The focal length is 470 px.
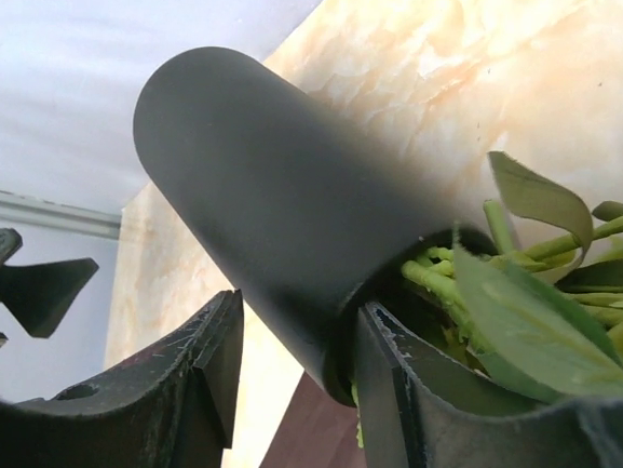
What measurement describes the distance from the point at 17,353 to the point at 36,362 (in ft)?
0.08

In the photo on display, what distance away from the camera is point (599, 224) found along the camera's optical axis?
0.14 m

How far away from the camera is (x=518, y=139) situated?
17.6 centimetres

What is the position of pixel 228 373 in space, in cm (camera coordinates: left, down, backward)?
(2.0, 3.4, -11.4)

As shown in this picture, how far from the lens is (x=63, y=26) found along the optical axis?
342 millimetres

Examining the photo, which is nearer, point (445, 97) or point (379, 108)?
point (445, 97)

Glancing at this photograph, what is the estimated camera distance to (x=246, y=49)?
36.6 cm

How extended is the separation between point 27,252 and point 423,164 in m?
0.61

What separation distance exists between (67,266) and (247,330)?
0.581 ft

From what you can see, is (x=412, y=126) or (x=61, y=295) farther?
(x=61, y=295)

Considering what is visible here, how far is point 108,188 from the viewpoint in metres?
0.61

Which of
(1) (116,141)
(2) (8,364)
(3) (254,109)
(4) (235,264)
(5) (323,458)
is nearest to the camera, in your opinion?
(4) (235,264)

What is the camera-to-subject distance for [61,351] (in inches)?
24.52

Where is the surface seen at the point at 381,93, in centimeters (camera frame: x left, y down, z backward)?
(-3.7, -7.4, -24.7)

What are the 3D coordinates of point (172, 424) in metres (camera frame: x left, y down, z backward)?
(0.020, 0.028, -0.068)

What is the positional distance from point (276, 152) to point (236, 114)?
1.48 inches

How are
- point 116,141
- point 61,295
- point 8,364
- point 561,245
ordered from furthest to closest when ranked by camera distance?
point 8,364, point 116,141, point 61,295, point 561,245

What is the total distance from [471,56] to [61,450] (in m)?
0.21

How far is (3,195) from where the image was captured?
2.006ft

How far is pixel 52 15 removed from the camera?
0.33m

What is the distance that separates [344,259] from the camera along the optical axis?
140 mm

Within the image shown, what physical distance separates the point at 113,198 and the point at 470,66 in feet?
1.81

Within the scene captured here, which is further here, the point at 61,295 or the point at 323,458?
the point at 61,295
